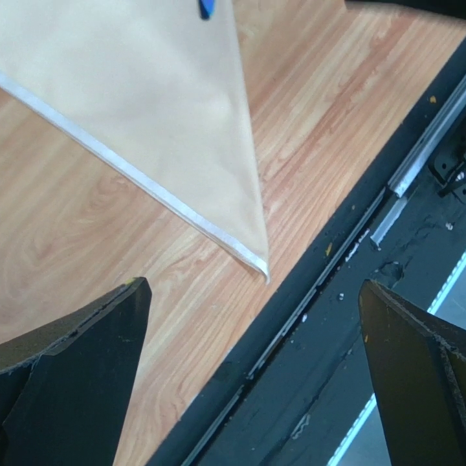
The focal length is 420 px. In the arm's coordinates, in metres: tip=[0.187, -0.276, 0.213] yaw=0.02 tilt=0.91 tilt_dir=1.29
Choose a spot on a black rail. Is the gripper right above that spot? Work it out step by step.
Black rail: at (341, 320)
Where the gripper would land: (164, 253)
Offset right in the image ≈ 0.174 m
Offset up in the image ≈ -0.067 m
Image right, in the arm's axes = (cos(yaw), sin(yaw)) = (cos(0.02), sin(0.02)) = (1.000, 0.020)
Image up, in the arm's axes = (-sin(yaw), cos(yaw)) = (-0.020, 1.000)
Move = offset right × image right + offset up × image up = 0.174 × (1.000, 0.020) + (-0.067) × (-0.020, 1.000) = (0.175, -0.064) m
Goal = tip + move = (0.187, -0.276) + (0.175, -0.064) = (0.362, -0.340) m
Distance to move = √(0.175² + (-0.064)²) = 0.186 m
Lined up (within 0.02 m)? 0.186 ≥ 0.02, so no
